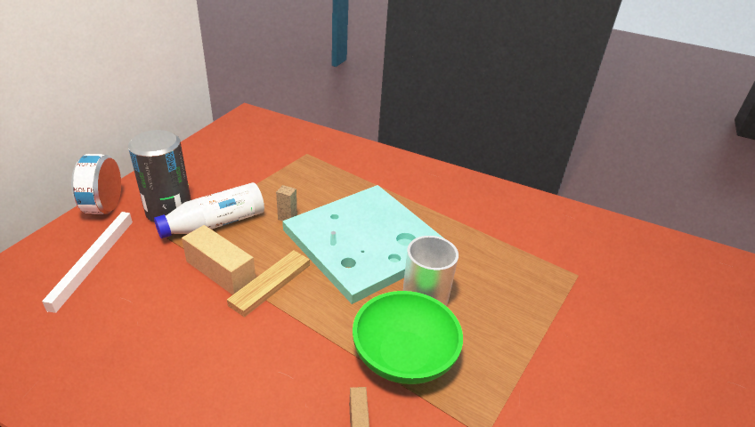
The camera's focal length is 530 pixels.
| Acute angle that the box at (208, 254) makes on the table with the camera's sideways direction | 38° |
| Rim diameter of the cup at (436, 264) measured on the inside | 0.055 m |
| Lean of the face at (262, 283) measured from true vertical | 90° |
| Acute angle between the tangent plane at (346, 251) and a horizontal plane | 0° |
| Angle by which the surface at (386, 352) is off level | 0° |
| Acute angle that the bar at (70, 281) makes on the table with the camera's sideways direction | 81° |
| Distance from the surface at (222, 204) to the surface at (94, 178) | 0.172 m |
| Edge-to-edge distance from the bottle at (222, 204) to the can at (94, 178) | 0.080 m |
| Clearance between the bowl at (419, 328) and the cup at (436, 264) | 0.005 m |
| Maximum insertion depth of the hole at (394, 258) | 0.008 m |
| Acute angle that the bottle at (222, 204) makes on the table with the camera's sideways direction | 34° |
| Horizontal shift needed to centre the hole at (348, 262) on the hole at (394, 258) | 0.063 m |
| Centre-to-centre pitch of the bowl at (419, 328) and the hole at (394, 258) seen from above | 0.143 m |
